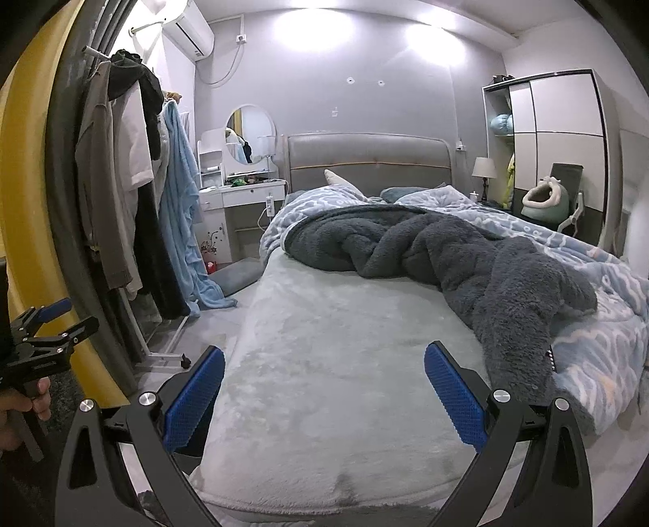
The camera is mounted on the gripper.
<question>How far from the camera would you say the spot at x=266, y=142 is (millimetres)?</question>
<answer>1726</answer>
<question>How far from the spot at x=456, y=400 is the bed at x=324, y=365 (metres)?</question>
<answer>0.29</answer>
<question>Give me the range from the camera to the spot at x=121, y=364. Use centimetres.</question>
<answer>69</answer>
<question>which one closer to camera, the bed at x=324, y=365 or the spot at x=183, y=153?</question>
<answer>bed at x=324, y=365</answer>
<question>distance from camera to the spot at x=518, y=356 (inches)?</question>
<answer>8</answer>
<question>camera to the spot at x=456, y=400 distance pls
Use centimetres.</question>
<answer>8</answer>
